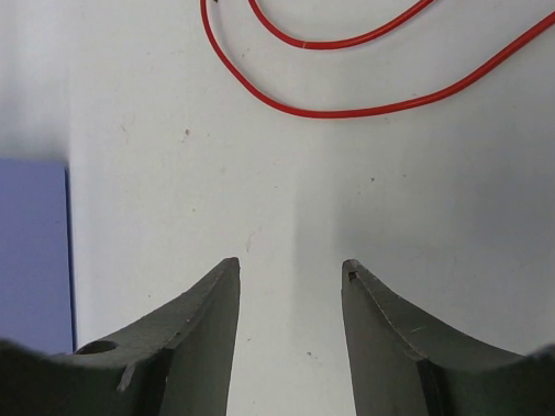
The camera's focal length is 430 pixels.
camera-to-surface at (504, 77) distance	147 millimeters
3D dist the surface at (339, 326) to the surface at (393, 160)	78 millimeters
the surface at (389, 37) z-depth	175 millimeters
